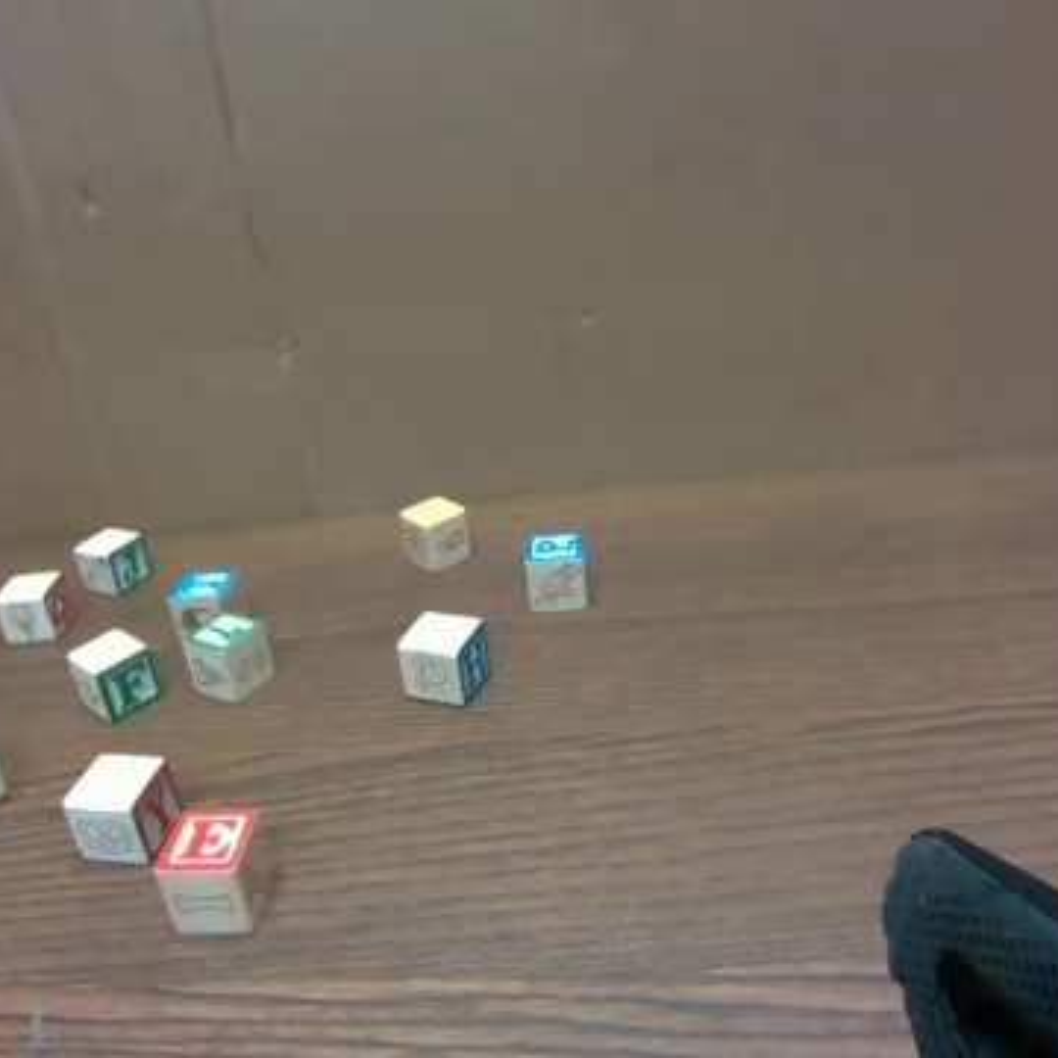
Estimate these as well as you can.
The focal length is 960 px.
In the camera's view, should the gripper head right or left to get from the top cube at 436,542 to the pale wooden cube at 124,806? Left.
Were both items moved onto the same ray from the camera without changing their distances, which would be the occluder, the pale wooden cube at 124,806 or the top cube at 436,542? The pale wooden cube.
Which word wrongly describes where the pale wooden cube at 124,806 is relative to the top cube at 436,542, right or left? Right.
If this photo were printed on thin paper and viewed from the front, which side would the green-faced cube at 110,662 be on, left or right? Left.
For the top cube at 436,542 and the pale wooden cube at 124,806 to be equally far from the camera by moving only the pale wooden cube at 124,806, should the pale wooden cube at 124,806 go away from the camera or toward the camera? Away from the camera.
